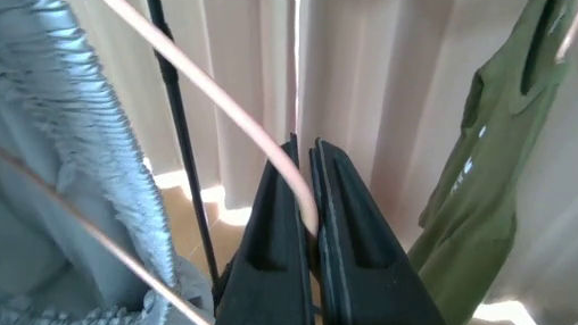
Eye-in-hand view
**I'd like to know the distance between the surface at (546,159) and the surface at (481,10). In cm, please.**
I'd say 32.4 centimetres.

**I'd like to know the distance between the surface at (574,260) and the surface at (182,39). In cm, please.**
I'd say 99.8 centimetres.

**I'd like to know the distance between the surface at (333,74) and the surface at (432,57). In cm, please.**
I'd say 18.1 centimetres.

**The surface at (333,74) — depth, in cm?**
Around 72.1 centimetres.

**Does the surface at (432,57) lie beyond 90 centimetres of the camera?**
no

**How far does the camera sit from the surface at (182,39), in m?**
I'd estimate 0.780 metres.

